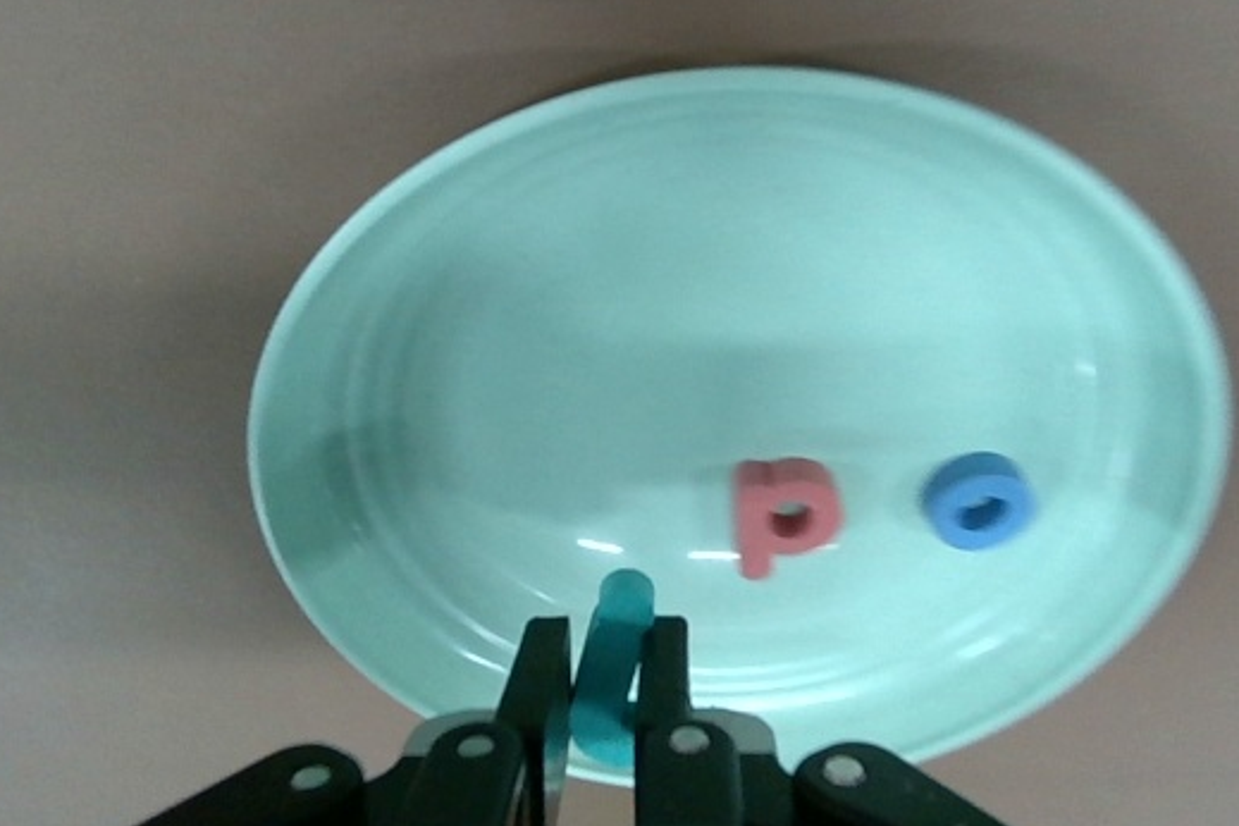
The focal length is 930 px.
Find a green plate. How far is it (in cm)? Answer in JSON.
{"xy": [726, 266], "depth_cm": 18.4}
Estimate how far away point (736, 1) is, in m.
0.16
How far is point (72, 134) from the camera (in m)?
0.17
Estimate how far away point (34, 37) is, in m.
0.16
